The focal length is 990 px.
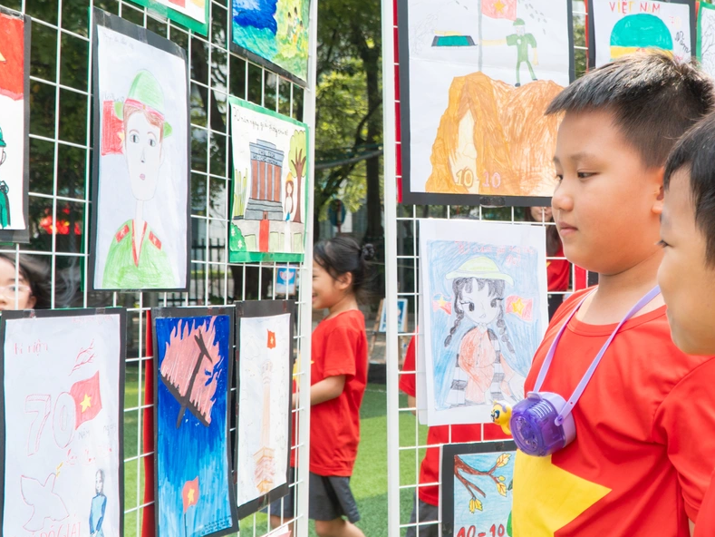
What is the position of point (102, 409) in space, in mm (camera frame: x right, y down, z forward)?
(-396, 219, 1532)

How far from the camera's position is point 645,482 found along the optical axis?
4.35 feet

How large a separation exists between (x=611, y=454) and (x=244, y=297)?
0.98 metres

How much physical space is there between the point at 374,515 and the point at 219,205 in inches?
147

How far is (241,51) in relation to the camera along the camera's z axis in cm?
204

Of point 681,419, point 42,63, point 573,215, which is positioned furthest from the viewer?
point 42,63

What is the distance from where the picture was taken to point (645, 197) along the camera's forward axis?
1.49 meters

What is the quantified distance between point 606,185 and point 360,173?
14123 mm

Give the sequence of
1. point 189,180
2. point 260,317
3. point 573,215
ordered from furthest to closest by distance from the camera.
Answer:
point 260,317 > point 189,180 > point 573,215

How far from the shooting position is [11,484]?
1337 millimetres

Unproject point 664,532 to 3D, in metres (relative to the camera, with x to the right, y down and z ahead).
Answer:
(0.41, 0.35, 1.31)

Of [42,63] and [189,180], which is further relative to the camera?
[42,63]

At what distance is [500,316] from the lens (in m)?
2.32

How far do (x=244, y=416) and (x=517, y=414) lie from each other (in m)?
0.76

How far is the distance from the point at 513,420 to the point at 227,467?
0.72m

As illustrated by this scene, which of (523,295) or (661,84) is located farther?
(523,295)

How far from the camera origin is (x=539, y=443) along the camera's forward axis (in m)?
1.43

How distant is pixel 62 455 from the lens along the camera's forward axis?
1.44 meters

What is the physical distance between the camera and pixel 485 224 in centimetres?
231

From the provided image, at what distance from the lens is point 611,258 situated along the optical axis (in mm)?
1474

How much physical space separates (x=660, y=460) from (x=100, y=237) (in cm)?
88

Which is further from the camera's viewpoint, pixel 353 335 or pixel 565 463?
pixel 353 335

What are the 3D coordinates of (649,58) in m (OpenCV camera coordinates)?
(0.46, -0.33, 1.56)
